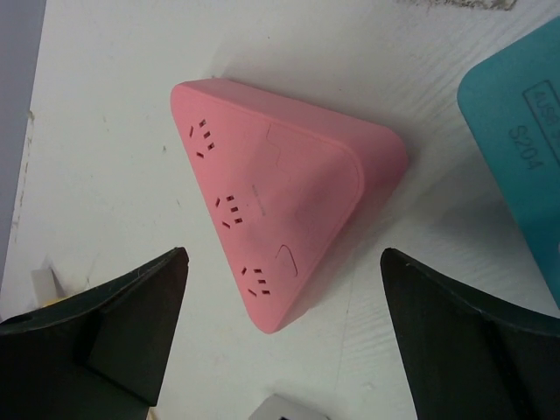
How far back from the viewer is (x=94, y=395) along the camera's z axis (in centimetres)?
7.8

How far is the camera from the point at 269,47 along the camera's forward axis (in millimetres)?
182

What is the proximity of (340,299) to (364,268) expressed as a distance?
28mm

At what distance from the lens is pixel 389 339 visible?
18.9cm

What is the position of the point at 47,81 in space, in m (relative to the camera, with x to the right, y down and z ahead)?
(-0.237, -0.133, 0.337)

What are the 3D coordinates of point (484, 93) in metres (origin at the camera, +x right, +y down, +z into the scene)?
(0.062, -0.039, 0.108)

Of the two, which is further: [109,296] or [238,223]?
[238,223]

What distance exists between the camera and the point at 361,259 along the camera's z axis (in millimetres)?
185

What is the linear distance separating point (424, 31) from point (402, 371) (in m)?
0.170

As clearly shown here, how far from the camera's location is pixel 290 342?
236 millimetres

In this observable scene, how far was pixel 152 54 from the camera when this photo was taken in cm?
23.7

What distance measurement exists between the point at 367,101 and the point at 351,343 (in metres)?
0.137

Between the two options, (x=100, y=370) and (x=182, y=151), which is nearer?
(x=100, y=370)

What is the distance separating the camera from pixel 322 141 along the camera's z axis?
0.408 ft

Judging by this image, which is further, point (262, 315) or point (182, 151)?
point (182, 151)

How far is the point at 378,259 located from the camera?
0.587 feet

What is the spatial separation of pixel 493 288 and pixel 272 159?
11.2cm

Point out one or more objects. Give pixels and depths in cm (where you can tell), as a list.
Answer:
- pink triangular socket [280,184]: 14.7 cm
- teal adapter [525,149]: 10.4 cm
- white plug [284,409]
